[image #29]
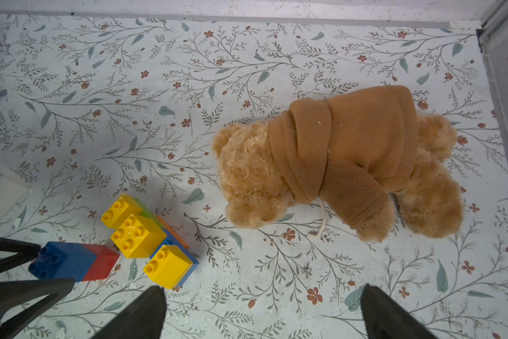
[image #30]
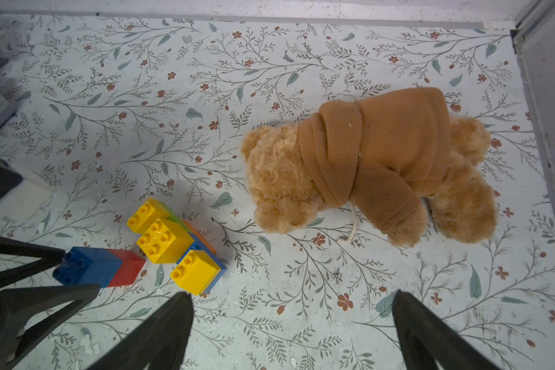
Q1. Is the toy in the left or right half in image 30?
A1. left

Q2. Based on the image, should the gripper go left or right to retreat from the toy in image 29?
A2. right

